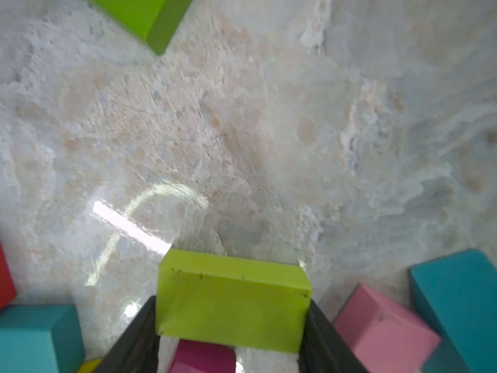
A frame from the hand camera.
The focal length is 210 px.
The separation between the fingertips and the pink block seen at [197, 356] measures 2.4cm.
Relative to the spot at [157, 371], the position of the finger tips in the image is higher.
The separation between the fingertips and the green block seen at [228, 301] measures 1.7cm.
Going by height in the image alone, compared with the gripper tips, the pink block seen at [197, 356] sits lower.
